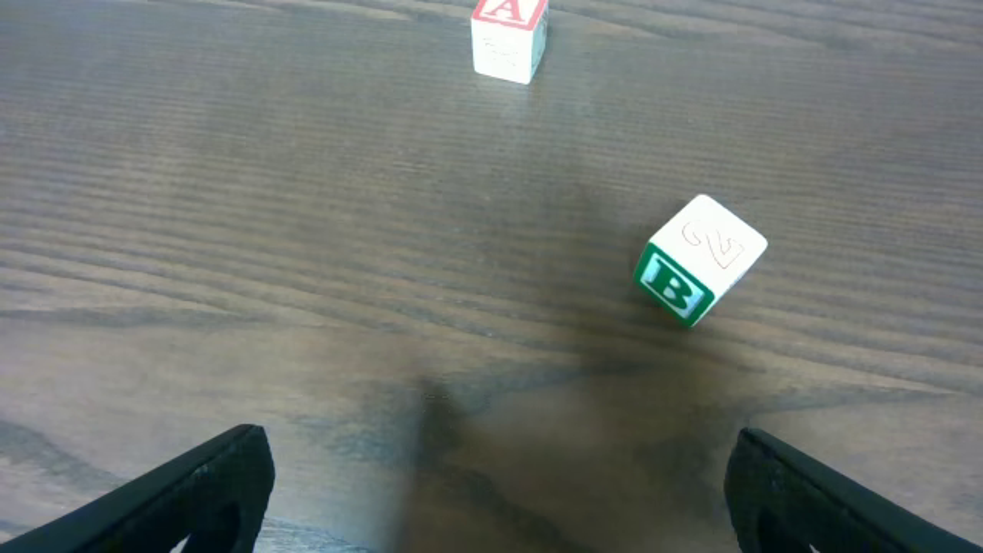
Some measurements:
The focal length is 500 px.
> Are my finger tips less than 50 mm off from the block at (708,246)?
No
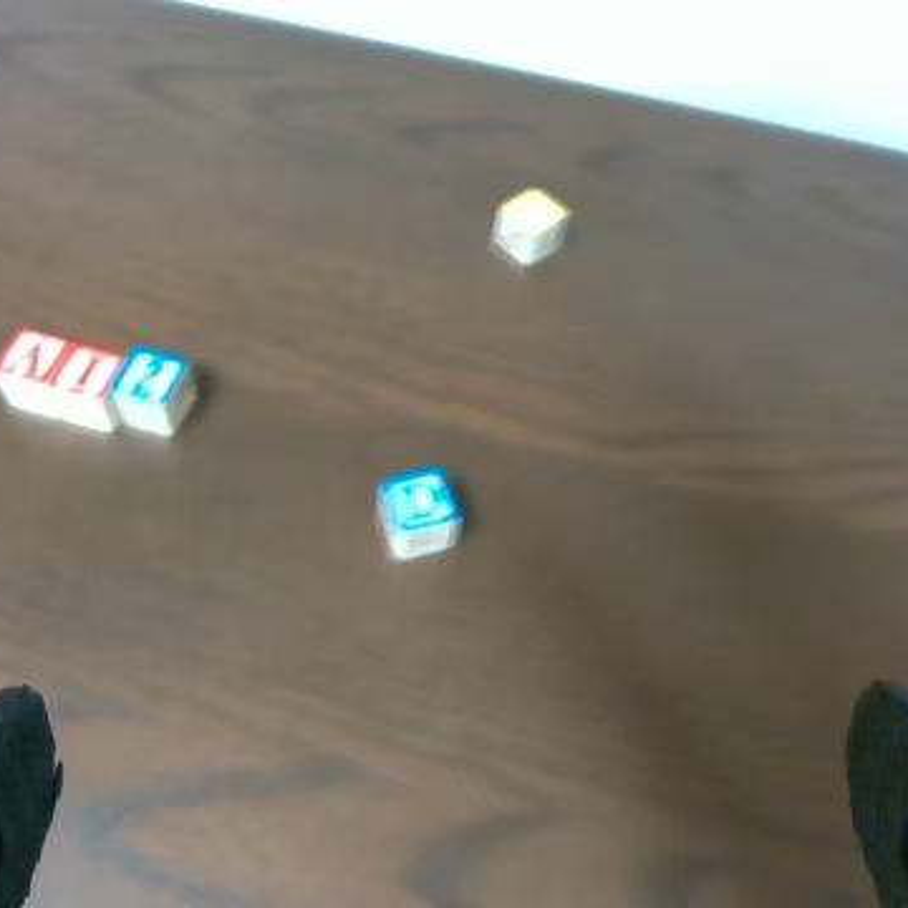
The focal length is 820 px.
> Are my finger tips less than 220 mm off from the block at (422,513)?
No
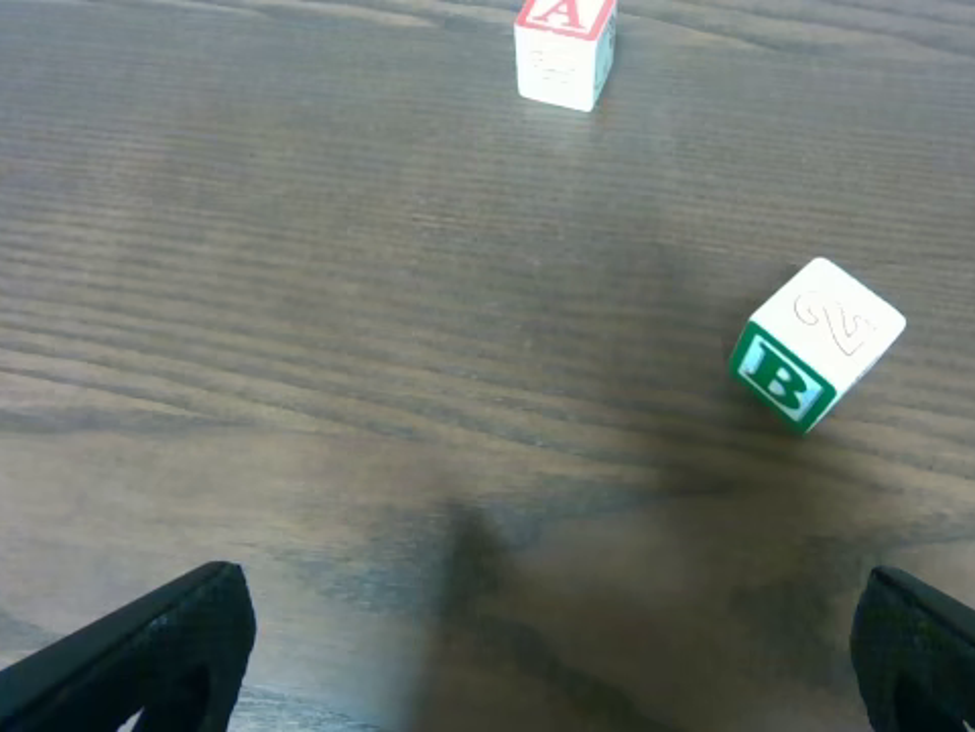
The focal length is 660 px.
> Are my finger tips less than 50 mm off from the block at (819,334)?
No
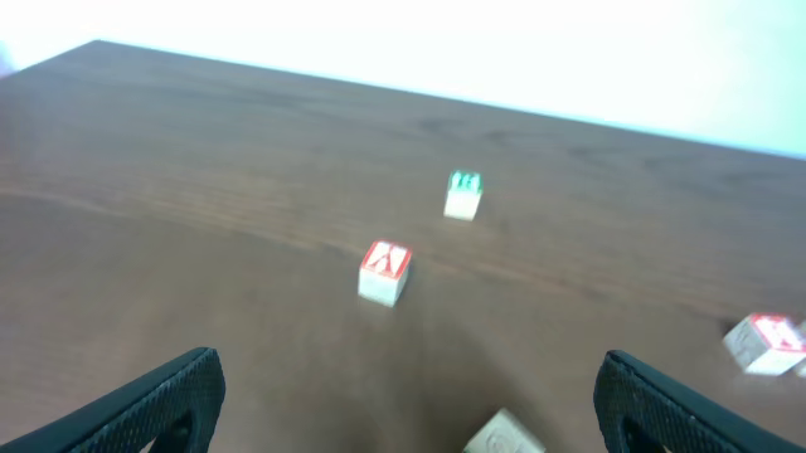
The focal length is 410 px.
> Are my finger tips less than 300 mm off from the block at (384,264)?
Yes
